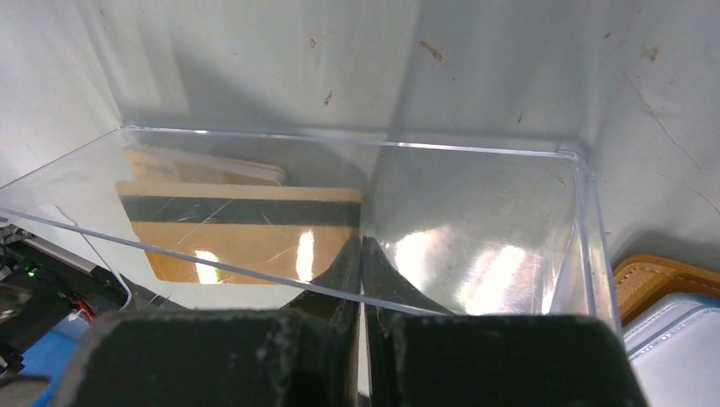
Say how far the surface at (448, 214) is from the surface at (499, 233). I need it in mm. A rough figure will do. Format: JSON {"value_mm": 19}
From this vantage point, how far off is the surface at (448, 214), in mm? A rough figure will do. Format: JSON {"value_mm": 130}
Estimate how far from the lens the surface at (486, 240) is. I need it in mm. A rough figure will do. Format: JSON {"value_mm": 131}
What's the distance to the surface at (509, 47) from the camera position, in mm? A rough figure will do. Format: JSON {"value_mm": 90}
